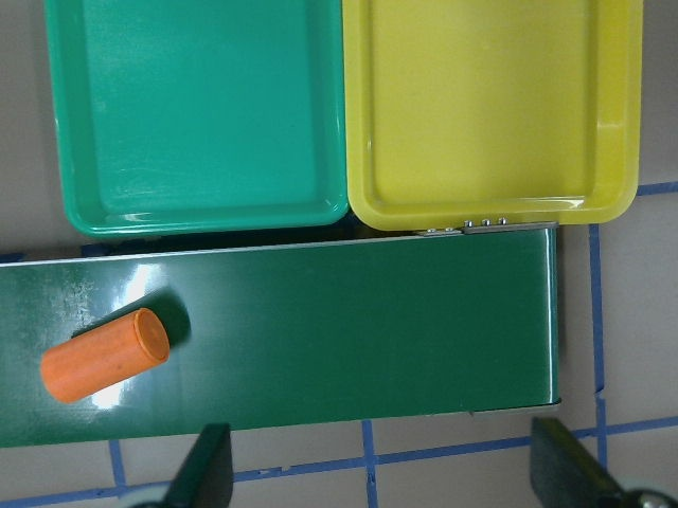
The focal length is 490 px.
I need the approach-axis distance from the fingertips to the plain orange cylinder. Say it as you would aloud.
Answer:
twenty-one centimetres
Would lining up on the plain orange cylinder mean heading right? (Y/N)
Answer:
N
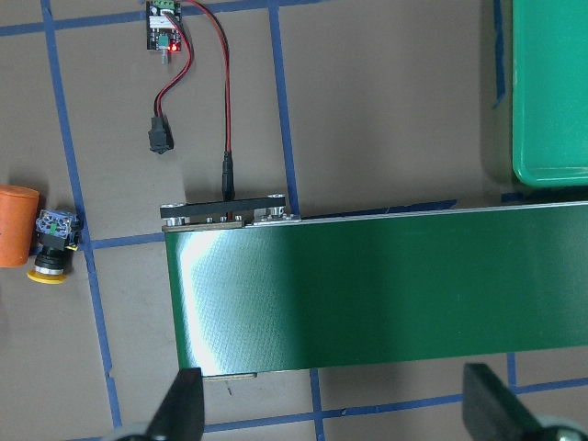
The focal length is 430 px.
I need the approach-axis distance from the fingertips to the plain orange cylinder. Say it as you would aloud.
Answer:
twenty-nine centimetres
Would lining up on the plain orange cylinder mean heading right? (Y/N)
Answer:
N
